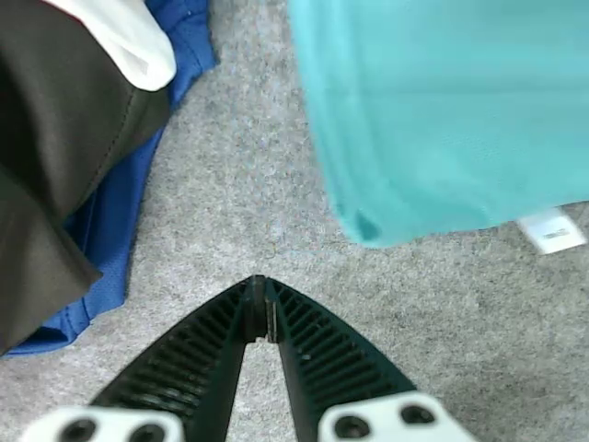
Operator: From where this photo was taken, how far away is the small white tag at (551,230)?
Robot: The camera sees the small white tag at (551,230) at a depth of 17.0 centimeters.
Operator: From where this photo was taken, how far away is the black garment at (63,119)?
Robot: The camera sees the black garment at (63,119) at a depth of 11.3 centimeters.
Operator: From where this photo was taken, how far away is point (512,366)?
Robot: The camera sees point (512,366) at a depth of 19.4 centimeters.
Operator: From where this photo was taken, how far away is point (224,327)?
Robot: The camera sees point (224,327) at a depth of 10.4 centimeters.
